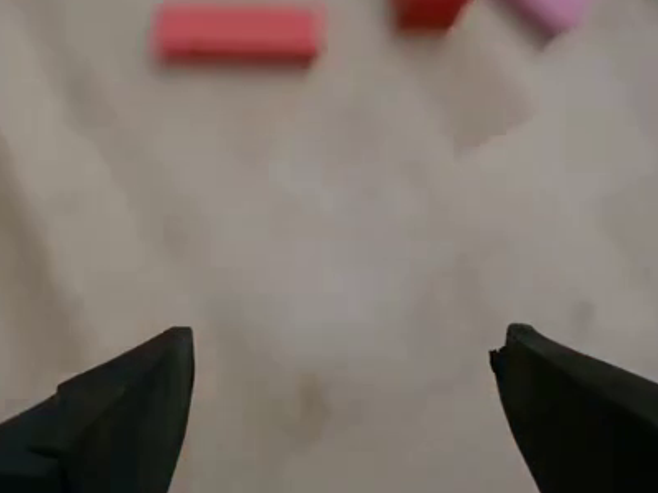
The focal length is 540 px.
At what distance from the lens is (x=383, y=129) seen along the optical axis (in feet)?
0.846

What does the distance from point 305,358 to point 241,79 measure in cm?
13.3

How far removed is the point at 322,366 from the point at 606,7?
0.795 feet

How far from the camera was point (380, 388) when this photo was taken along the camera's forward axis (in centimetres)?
23.2

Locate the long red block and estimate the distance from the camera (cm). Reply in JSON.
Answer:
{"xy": [238, 33], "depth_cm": 24.5}

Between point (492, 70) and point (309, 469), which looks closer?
point (309, 469)

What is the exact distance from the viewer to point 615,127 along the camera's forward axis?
10.91 inches

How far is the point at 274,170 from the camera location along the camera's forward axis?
0.805 ft

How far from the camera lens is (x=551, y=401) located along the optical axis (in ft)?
0.287

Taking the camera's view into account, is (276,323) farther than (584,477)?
Yes

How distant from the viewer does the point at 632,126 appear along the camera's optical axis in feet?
0.915

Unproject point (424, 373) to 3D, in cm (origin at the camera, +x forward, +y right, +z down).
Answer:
(23.6, 4.2, 5.6)

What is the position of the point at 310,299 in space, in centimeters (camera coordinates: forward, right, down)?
(23.6, -0.8, 2.3)

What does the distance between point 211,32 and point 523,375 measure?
0.211 metres

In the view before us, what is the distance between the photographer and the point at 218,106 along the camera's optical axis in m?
0.248

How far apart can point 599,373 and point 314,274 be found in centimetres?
16.1

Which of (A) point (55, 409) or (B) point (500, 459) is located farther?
(B) point (500, 459)

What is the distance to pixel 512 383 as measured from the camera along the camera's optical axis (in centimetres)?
10.0
